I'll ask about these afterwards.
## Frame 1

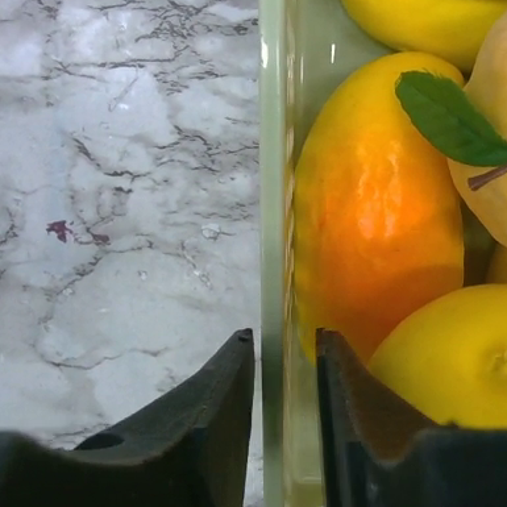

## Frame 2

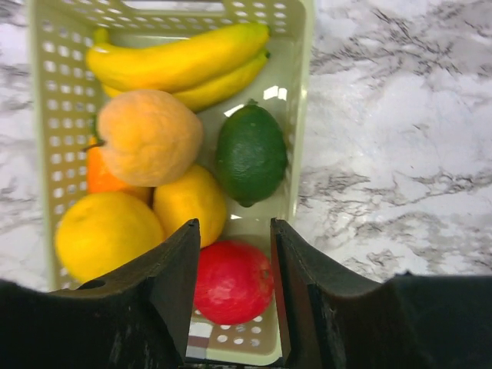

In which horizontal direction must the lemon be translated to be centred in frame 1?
left
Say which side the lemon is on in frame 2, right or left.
left
